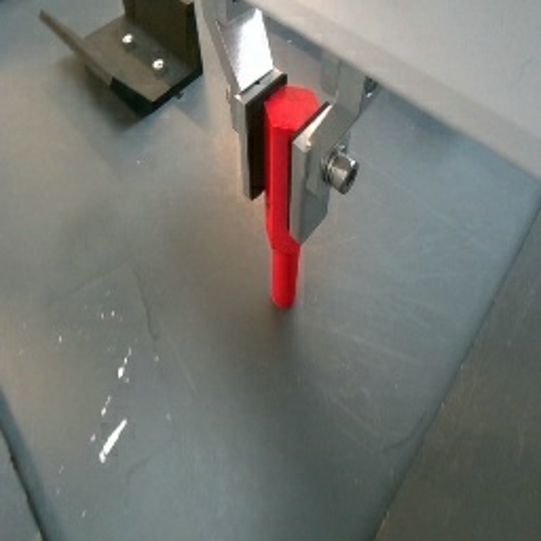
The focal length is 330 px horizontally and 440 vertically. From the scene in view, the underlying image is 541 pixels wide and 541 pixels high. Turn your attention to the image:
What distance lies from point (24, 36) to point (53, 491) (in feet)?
1.17

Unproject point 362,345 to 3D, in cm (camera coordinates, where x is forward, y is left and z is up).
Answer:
(18.9, -5.6, -3.3)

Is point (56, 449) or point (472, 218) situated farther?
point (472, 218)

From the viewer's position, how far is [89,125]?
280 millimetres

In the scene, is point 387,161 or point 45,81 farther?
point 45,81

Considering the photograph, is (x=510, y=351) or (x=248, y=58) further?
(x=510, y=351)

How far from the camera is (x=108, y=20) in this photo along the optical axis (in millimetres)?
356

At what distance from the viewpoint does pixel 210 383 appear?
0.598ft

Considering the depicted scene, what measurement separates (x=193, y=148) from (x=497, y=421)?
0.768ft

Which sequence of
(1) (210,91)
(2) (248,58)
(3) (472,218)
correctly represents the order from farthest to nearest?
1. (1) (210,91)
2. (3) (472,218)
3. (2) (248,58)

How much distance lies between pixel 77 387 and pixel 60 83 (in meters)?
0.24

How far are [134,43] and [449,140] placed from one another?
0.966 ft

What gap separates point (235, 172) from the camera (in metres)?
0.25

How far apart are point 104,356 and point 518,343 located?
0.22 metres

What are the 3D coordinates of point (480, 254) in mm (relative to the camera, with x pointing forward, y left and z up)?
(213, -141, 8)

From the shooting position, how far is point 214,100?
28.9 cm

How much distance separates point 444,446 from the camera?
151mm

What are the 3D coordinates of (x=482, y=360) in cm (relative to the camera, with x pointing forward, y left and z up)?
(16.9, -11.3, -3.5)

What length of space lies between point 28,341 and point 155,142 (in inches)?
5.58

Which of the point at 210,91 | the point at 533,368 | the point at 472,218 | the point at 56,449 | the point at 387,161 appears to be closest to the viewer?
the point at 533,368

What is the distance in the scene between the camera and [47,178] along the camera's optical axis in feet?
0.83

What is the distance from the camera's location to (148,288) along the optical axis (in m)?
0.21

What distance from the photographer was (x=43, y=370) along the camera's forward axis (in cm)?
18.8
